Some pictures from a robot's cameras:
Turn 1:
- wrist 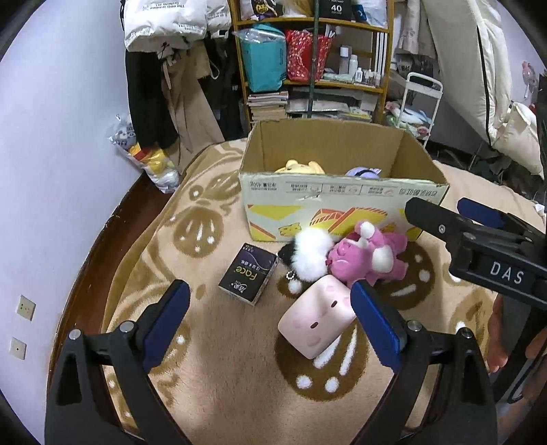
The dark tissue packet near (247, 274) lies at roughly 23.1 cm from the camera.
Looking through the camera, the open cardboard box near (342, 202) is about 20.9 cm away.
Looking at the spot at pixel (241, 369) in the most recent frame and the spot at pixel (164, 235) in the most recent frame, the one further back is the spot at pixel (164, 235) in the most recent frame.
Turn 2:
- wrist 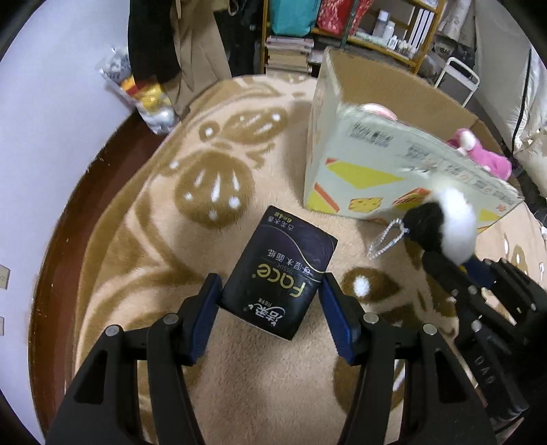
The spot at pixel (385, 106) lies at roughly 19.9 cm from the camera.
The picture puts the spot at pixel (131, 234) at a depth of 18.4 cm.
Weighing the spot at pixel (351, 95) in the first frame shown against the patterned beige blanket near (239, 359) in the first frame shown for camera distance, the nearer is the patterned beige blanket near (239, 359) in the first frame shown.
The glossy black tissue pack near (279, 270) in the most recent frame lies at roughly 10.7 cm from the camera.
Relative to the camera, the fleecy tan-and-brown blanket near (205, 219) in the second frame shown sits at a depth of 19.8 cm.
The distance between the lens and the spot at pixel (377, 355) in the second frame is 5.5 cm.
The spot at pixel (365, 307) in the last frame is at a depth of 15.8 cm.
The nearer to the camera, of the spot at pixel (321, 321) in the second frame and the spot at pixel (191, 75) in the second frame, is the spot at pixel (321, 321) in the second frame.
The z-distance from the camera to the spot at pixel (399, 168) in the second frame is 11.5 cm.
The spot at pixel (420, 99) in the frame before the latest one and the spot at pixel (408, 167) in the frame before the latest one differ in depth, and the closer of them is the spot at pixel (408, 167) in the frame before the latest one.
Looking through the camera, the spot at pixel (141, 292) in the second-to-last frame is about 25.7 cm away.
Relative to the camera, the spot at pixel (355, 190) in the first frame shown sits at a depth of 19.5 cm.
